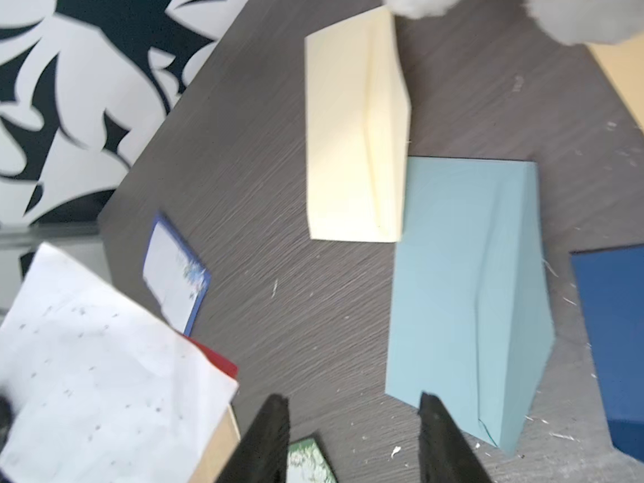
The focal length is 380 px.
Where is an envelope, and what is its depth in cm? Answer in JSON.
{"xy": [470, 340], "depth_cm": 32.1}
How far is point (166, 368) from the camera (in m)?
0.171
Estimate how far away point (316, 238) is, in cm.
43.0
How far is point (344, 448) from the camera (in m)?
0.410
